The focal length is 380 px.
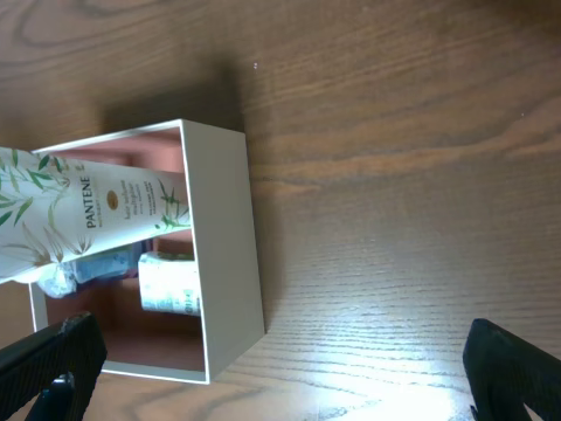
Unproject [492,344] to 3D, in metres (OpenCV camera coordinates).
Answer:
(0.049, 0.031, 0.087)

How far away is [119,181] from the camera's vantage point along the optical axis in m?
0.25

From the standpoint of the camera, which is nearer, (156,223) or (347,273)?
(156,223)

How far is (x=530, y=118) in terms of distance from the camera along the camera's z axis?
26.0 centimetres

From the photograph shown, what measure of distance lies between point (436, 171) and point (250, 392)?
0.26 meters

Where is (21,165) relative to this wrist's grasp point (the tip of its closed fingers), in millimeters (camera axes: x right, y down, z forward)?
(-140, -59, 108)

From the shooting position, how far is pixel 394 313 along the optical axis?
0.31m

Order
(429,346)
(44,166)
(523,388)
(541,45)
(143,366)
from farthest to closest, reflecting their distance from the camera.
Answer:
(143,366) → (429,346) → (541,45) → (44,166) → (523,388)

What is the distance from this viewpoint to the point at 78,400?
3.27 inches

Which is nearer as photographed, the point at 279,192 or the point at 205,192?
the point at 205,192

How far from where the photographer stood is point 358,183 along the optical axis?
1.018ft

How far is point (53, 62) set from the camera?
0.44 m

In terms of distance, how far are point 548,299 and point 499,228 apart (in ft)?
0.19

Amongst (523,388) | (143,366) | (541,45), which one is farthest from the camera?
(143,366)

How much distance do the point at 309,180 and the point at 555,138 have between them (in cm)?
17.8

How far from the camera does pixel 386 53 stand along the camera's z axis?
0.966 feet

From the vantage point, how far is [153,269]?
0.36 m

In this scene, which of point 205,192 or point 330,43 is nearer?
point 205,192

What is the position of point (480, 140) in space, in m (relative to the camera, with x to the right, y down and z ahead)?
(0.145, -0.050, 0.273)

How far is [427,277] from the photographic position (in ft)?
0.96

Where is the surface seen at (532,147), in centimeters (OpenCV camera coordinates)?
(17.4, -4.3, 26.1)

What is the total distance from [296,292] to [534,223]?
19.1cm

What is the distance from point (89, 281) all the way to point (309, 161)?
0.791 feet

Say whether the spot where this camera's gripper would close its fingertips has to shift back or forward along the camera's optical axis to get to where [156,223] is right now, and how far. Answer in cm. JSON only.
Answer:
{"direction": "forward", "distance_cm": 18.7}

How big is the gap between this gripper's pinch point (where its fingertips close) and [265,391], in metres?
0.30

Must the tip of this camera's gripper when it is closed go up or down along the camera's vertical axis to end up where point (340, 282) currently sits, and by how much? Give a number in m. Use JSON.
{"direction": "down", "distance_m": 0.026}

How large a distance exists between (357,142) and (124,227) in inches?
7.40
